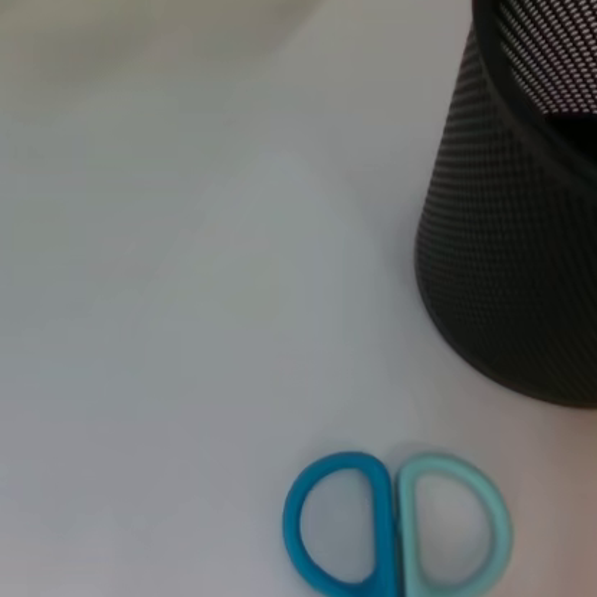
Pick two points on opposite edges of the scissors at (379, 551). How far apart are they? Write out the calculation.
Real size: about 5.2 cm
Endpoints: (288, 551), (509, 551)
Apparent size = 509 - 288 = 221 px
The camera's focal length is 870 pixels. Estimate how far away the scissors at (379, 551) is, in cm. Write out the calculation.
Distance = focal length * real size / apparent size = 870 * 5.2 / 221 = 20.5 cm
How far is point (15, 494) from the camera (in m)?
0.231
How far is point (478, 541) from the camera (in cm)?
21.1
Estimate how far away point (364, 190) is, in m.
0.248
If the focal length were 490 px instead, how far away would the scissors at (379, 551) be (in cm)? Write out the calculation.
Distance = focal length * real size / apparent size = 490 * 5.2 / 221 = 11.5 cm
